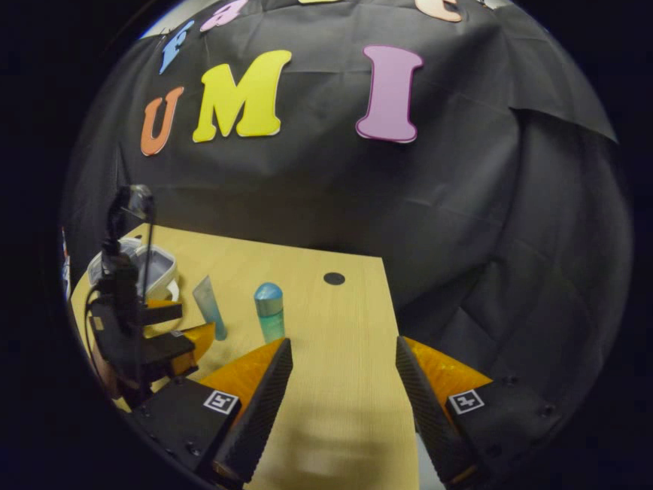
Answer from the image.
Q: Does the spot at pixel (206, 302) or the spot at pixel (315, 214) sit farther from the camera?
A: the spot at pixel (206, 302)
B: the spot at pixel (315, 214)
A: B
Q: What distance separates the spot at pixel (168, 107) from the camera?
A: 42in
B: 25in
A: B
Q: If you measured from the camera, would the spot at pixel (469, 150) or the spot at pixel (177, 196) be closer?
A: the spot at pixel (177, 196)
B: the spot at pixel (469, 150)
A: B
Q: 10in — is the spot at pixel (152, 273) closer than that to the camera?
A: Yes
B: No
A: B
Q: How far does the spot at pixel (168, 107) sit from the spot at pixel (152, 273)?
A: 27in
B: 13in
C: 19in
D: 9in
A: A
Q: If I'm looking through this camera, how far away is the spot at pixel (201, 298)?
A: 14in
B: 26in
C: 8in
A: A
